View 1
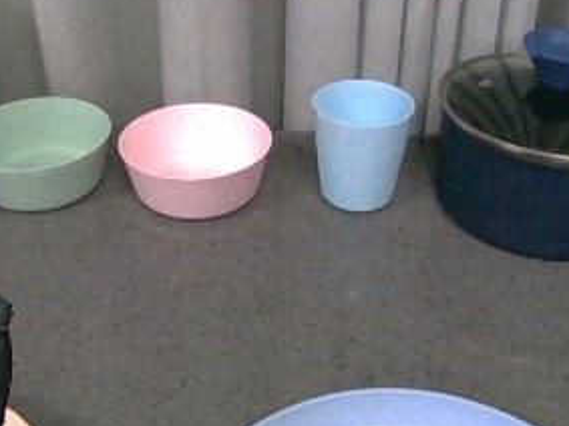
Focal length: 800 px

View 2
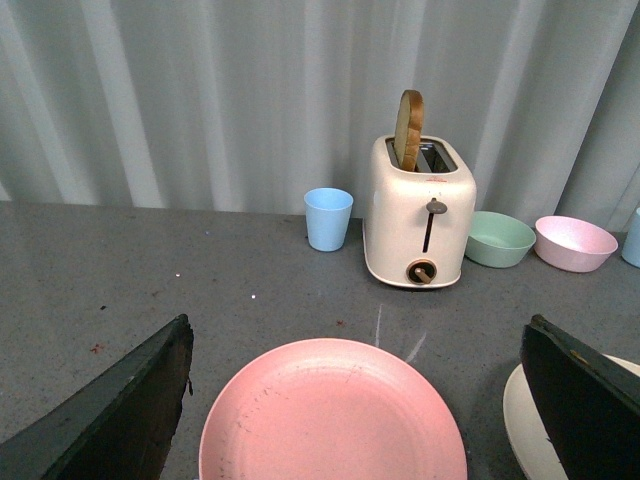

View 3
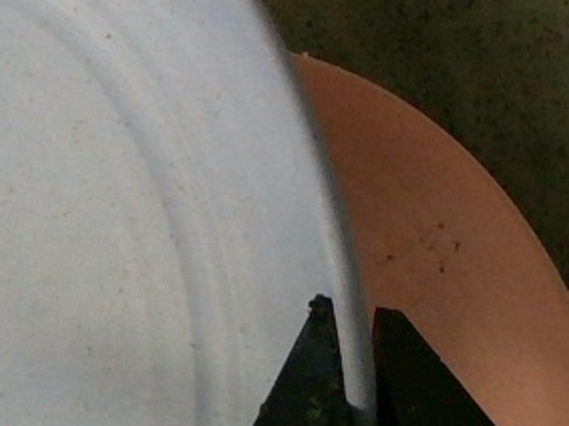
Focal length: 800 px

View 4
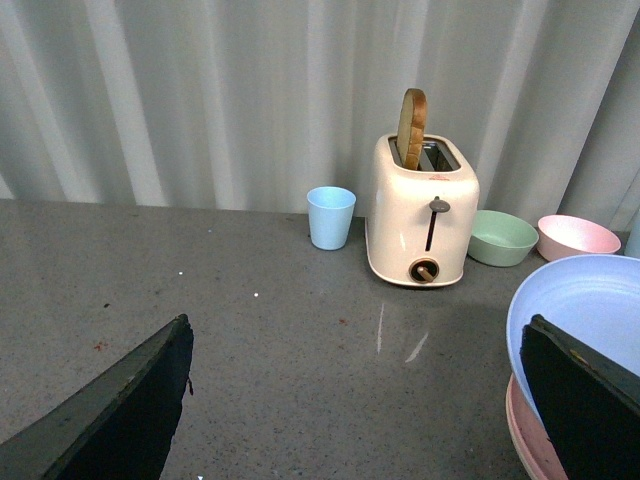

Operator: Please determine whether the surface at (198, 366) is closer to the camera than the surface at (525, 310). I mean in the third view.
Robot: yes
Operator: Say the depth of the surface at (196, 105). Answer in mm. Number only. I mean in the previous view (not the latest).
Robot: 119
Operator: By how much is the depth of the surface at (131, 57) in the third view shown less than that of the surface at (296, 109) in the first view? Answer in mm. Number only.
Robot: 563
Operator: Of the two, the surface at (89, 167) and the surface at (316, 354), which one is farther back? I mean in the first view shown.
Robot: surface at (89, 167)
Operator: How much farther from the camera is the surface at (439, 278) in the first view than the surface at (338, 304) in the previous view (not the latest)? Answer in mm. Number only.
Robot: 455
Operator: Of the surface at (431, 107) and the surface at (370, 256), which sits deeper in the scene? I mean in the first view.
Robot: surface at (431, 107)
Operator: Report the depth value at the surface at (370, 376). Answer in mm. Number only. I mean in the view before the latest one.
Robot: 86
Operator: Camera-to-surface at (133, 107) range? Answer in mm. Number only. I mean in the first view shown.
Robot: 724
